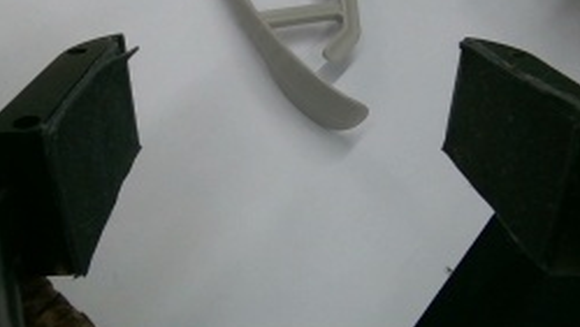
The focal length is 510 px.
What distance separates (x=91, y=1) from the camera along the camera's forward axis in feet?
0.787

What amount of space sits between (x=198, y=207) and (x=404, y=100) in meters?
0.128

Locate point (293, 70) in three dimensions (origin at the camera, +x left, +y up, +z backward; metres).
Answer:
(-0.002, 0.046, -0.249)

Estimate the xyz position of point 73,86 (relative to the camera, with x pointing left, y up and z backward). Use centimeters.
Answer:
(3.7, 1.3, -8.4)

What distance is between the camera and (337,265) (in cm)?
22.2

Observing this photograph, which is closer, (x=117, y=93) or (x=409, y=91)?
(x=117, y=93)

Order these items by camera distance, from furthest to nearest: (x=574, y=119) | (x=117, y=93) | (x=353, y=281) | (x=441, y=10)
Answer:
(x=441, y=10), (x=353, y=281), (x=117, y=93), (x=574, y=119)

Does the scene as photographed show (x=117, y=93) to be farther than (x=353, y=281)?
No

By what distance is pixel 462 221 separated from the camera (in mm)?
252

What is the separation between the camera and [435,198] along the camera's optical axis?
9.95 inches

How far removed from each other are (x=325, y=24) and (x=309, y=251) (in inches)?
5.14

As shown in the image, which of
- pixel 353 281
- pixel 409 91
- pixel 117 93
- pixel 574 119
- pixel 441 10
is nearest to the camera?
pixel 574 119

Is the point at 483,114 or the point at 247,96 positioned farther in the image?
the point at 247,96

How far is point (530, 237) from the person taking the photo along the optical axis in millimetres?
92

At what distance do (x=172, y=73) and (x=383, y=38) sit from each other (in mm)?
125

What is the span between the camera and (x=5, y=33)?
21.9 cm

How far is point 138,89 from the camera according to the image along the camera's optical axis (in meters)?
0.228

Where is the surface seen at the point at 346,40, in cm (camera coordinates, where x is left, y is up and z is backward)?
(-3.1, 6.7, -27.2)

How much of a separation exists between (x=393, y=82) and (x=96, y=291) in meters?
0.181

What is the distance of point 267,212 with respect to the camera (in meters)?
0.223

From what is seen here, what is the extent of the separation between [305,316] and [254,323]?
2.1 centimetres

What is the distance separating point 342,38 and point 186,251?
5.56 inches

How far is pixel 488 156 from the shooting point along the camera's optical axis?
0.341 ft
